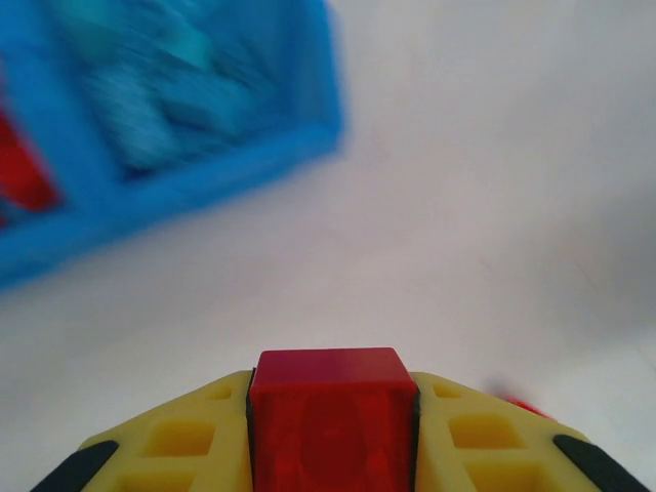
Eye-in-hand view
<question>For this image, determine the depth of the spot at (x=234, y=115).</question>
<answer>Approximately 30.9 centimeters.</answer>
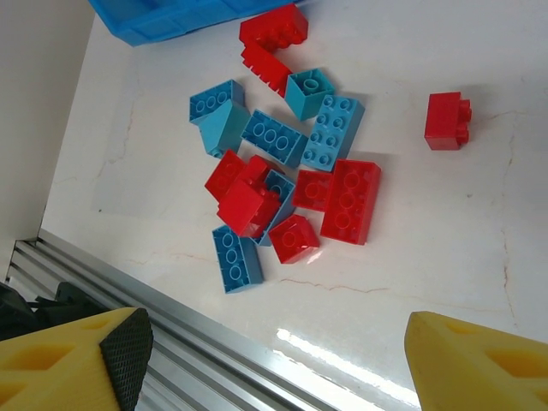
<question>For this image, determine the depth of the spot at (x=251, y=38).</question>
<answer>Approximately 33.7 centimeters.</answer>
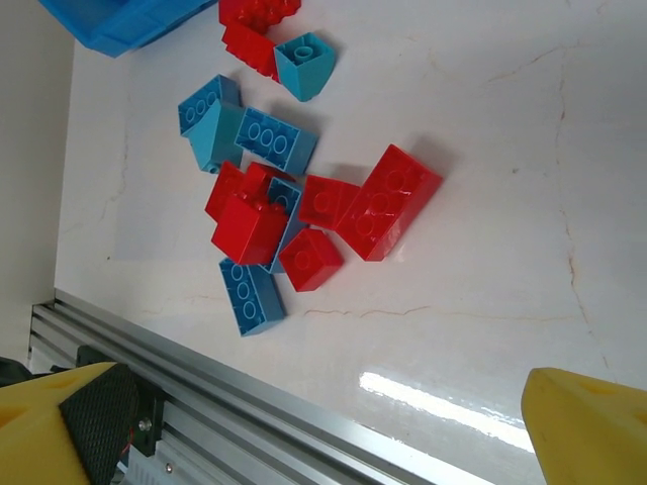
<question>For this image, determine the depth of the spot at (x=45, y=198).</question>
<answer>Approximately 66.1 centimeters.</answer>
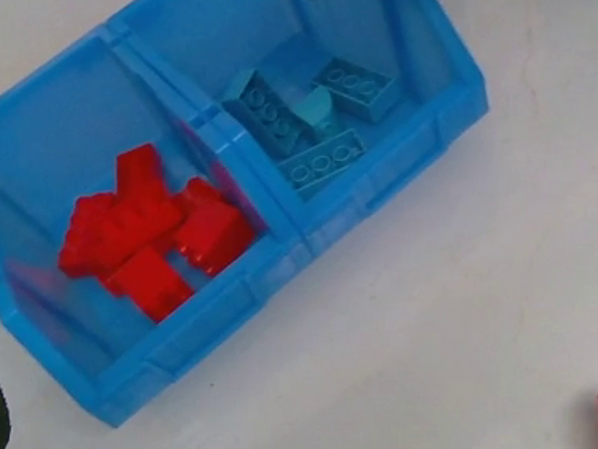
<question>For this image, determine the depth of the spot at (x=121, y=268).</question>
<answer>Approximately 43.0 centimeters.</answer>
